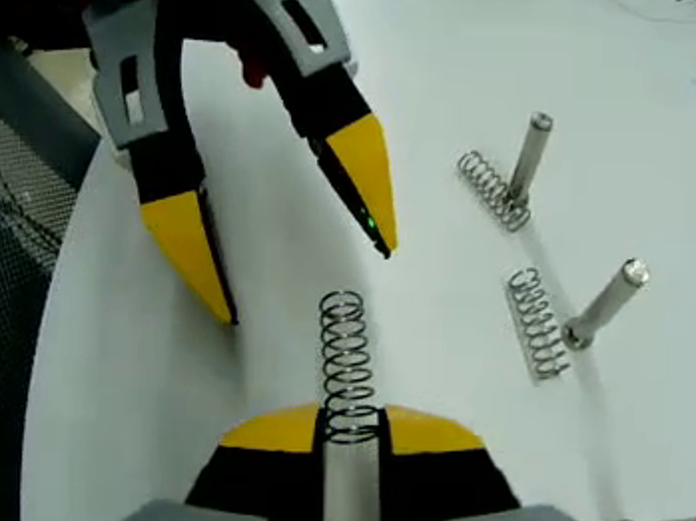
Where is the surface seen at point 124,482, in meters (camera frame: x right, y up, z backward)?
(-0.094, -0.097, -0.143)

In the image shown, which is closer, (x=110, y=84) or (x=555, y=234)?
(x=110, y=84)

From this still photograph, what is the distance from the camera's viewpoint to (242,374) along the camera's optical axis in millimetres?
173

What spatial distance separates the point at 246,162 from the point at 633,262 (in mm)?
214

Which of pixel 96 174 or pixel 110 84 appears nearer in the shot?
pixel 110 84

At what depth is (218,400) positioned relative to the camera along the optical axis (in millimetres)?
166

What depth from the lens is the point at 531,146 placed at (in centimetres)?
18.8

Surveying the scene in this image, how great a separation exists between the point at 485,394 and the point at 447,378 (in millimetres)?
18

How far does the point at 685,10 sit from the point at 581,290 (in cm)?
74.7

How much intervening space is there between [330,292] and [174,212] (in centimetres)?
8.8

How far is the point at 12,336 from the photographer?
0.601 ft

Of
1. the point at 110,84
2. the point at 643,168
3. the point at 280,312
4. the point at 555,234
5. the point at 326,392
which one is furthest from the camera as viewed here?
the point at 643,168

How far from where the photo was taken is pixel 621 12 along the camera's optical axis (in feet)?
1.372

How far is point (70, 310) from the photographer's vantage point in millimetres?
189

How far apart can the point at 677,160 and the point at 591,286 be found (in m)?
0.166

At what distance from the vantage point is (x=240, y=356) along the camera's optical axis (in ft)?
0.585

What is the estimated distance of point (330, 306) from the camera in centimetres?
19.1

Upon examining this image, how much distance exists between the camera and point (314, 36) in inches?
5.41

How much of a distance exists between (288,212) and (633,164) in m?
0.239

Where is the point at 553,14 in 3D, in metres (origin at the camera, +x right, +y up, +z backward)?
(0.243, 0.281, -0.388)

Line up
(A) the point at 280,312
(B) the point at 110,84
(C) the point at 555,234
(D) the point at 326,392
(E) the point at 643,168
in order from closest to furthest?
(B) the point at 110,84 < (D) the point at 326,392 < (A) the point at 280,312 < (C) the point at 555,234 < (E) the point at 643,168

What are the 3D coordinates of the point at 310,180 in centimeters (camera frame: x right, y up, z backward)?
(-2.2, 4.5, -23.6)

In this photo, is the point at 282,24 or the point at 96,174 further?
the point at 96,174
